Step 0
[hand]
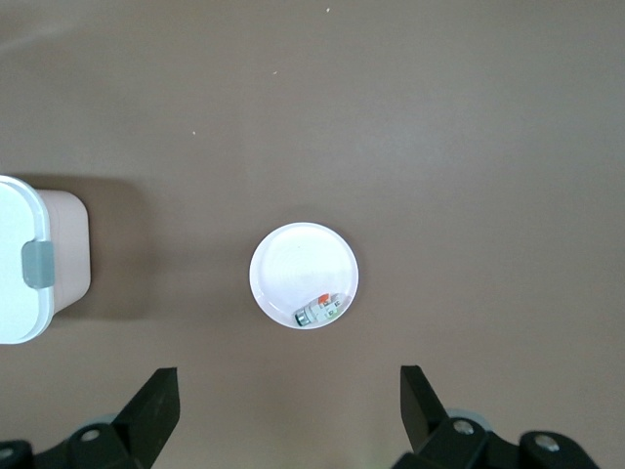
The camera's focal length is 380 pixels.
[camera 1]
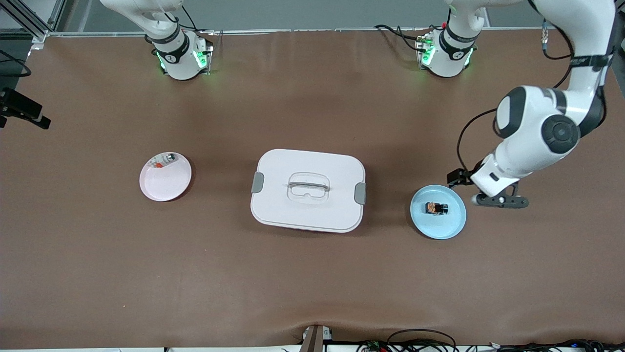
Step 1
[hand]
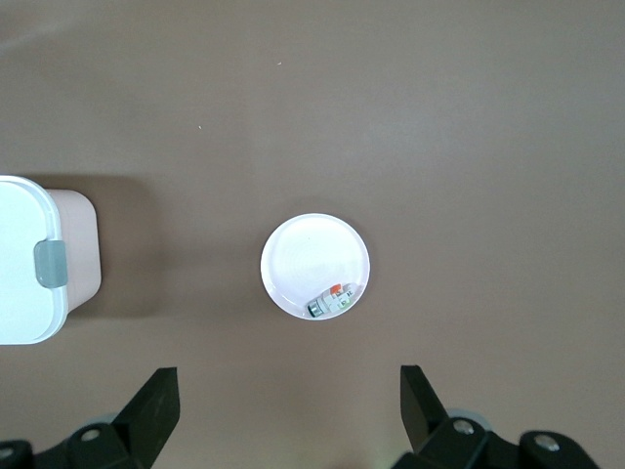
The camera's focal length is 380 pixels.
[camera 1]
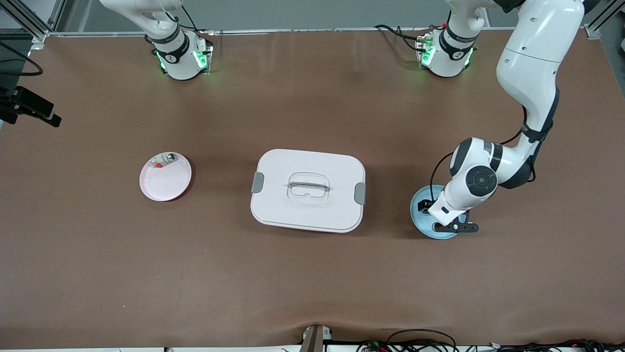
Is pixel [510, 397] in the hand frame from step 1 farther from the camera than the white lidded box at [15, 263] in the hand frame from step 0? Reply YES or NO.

YES.

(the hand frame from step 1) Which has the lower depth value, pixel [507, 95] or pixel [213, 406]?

Pixel [507, 95].

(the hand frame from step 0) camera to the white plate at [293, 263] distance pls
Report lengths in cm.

64.9 cm.

